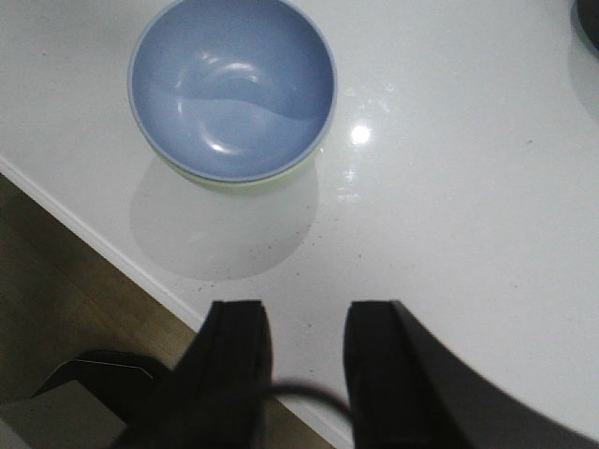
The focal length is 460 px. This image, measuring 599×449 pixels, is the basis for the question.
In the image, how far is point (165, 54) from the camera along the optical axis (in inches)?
12.53

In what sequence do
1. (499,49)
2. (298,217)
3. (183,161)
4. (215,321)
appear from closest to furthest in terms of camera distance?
(215,321)
(183,161)
(298,217)
(499,49)

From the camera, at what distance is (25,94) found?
15.16 inches

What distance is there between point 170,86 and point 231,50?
0.053 metres

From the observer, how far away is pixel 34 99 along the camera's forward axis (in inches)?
15.08

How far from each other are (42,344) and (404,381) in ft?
3.657

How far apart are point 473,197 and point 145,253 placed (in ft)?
0.811

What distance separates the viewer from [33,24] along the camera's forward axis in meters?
0.414

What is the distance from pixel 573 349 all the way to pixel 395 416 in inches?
11.50

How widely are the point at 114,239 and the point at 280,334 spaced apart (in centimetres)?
13.9

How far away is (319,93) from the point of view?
12.82 inches

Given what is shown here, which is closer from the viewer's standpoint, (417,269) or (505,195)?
(417,269)

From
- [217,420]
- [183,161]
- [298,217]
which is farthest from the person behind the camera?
[298,217]

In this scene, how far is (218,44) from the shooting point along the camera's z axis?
13.26 inches

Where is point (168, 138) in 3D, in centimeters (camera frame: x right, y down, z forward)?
(-8.9, -5.2, 32.2)

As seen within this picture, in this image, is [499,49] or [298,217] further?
[499,49]

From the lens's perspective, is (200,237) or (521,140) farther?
(521,140)

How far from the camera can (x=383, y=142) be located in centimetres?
37.1

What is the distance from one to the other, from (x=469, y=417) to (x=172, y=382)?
0.051 metres

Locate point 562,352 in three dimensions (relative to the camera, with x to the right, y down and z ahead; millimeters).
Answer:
(177, 92, 310)

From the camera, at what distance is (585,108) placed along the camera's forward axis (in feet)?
1.263

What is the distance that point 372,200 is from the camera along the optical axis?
351mm

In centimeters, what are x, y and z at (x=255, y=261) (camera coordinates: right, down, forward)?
(-3.0, 3.4, 33.2)
